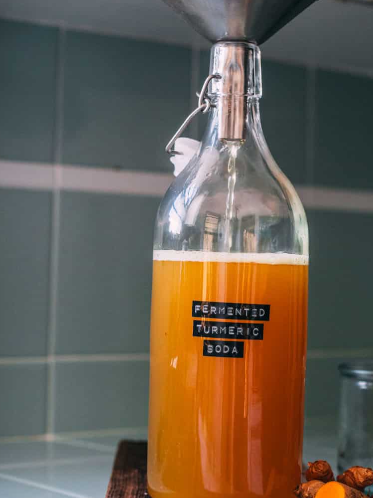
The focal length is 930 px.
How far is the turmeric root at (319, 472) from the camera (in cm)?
78.0
